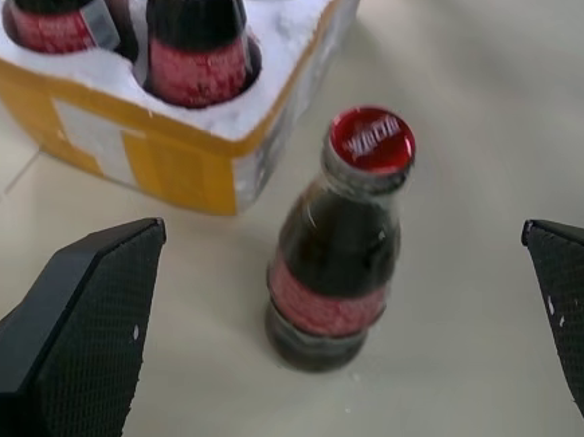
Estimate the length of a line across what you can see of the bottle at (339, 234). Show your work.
Actual span ≈ 4.4 cm
Edges: (287, 218), (398, 254)
Span in pixels = sqrt((398 - 287)^2 + (254 - 218)^2) = 117 px
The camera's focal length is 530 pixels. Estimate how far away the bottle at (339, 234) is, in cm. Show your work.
Depth = focal length * actual span / span in pixels = 530 * 4.4 / 117 = 19.9 cm
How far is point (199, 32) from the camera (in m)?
0.24
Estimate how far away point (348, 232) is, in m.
0.18
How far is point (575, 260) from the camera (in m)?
0.09
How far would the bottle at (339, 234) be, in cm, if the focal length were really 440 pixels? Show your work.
Depth = focal length * actual span / span in pixels = 440 * 4.4 / 117 = 16.5 cm
